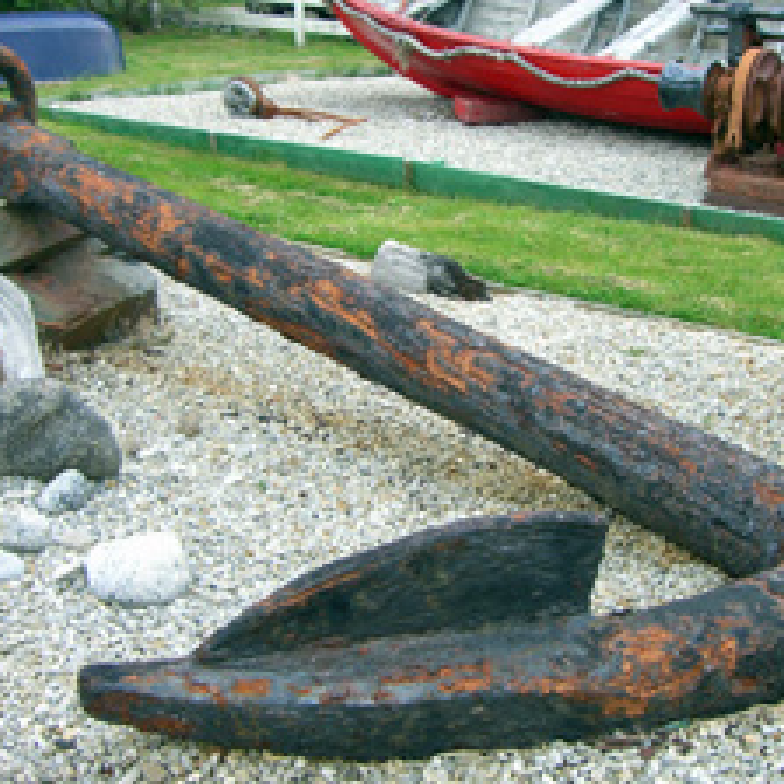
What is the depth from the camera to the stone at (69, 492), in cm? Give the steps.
Opposite edges: (38, 494), (94, 494)
Actual span parallel to the image plane ≈ 15.4 cm
Span in pixels = 94 - 38 = 56 px
Focal length ≈ 1380 px
Depth = focal length × actual span / span in pixels = 1380 × 15.4 / 56 = 379.5 cm
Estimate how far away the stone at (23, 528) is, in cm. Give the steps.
Opposite edges: (2, 532), (52, 532)
Actual span parallel to the image plane ≈ 12.8 cm
Span in pixels = 52 - 2 = 50 px
Depth = focal length × actual span / span in pixels = 1380 × 12.8 / 50 = 353.3 cm
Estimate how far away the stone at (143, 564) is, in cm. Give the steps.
Opposite edges: (84, 568), (191, 569)
Actual span parallel to the image plane ≈ 25.6 cm
Span in pixels = √((191 - 84)² + (569 - 568)²) = 107 px
Depth = focal length × actual span / span in pixels = 1380 × 25.6 / 107 = 330.2 cm
